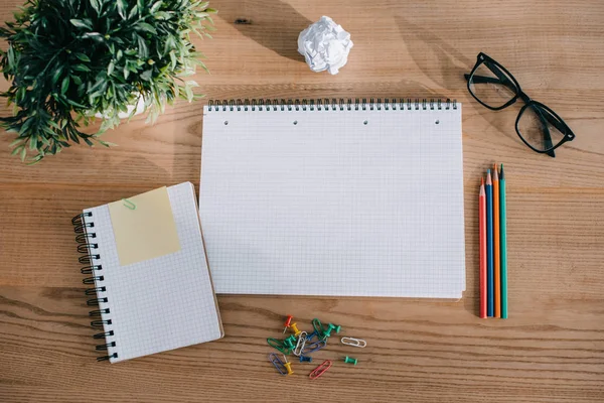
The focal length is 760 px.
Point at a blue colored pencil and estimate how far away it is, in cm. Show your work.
Location: (489, 247)
Edges: (488, 169), (490, 315)
Apparent size = sqrt((490 - 488)^2 + (315 - 169)^2) = 146 px
Physical size ≈ 16.5 cm
Distance = focal length * physical size / apparent size = 760 * 16.5 / 146 = 85.9 cm
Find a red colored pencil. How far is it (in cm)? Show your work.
Location: (482, 247)
Edges: (482, 178), (483, 316)
Apparent size = sqrt((483 - 482)^2 + (316 - 178)^2) = 138 px
Physical size ≈ 15.7 cm
Distance = focal length * physical size / apparent size = 760 * 15.7 / 138 = 86.5 cm
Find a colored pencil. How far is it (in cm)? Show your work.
Location: (503, 245)
Edges: (501, 164), (503, 317)
Apparent size = sqrt((503 - 501)^2 + (317 - 164)^2) = 153 px
Physical size ≈ 17.3 cm
Distance = focal length * physical size / apparent size = 760 * 17.3 / 153 = 85.9 cm
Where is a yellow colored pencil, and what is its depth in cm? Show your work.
Location: (495, 243)
Edges: (495, 164), (497, 315)
Apparent size = sqrt((497 - 495)^2 + (315 - 164)^2) = 151 px
Physical size ≈ 17.1 cm
Distance = focal length * physical size / apparent size = 760 * 17.1 / 151 = 86.1 cm
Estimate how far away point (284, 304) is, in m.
0.87
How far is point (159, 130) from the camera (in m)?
0.90
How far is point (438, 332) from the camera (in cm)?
86.0
